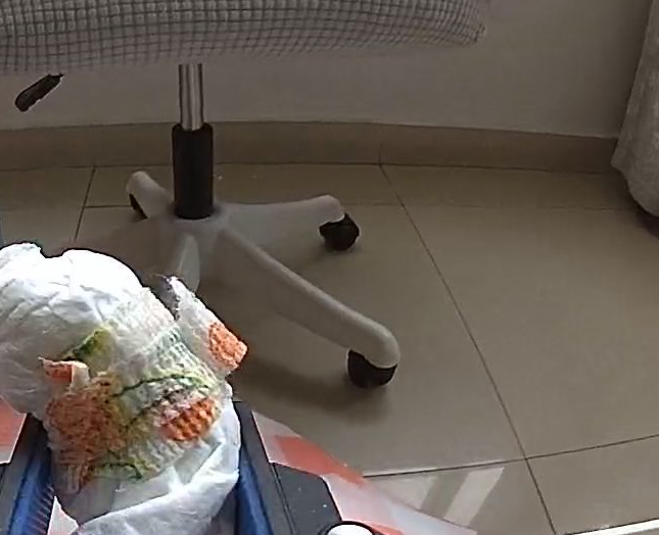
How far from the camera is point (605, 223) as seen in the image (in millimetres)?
1249

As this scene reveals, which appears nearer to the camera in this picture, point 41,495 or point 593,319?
point 41,495

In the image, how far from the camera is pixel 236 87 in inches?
47.08

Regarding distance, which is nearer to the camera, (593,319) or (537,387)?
(537,387)

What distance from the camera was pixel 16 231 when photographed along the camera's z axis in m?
0.992

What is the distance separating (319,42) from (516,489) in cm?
54.5

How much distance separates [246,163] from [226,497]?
1211 millimetres

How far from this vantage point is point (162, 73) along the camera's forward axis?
1.150 meters

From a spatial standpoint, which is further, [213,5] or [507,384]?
[507,384]

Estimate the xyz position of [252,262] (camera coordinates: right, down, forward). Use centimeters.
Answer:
(-9.3, -0.6, 76.6)

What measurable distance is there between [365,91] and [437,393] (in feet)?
2.250

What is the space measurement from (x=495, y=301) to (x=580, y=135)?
0.652 meters

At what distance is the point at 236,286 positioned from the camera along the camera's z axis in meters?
0.774

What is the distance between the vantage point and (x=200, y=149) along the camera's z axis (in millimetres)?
725

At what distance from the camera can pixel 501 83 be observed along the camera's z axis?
1.302 meters

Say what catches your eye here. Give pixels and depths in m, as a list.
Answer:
- crumpled wrapper [124, 398]: 0.096 m

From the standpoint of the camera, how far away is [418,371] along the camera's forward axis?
2.745 feet

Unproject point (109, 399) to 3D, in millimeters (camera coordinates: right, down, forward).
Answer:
(-35, 22, 96)
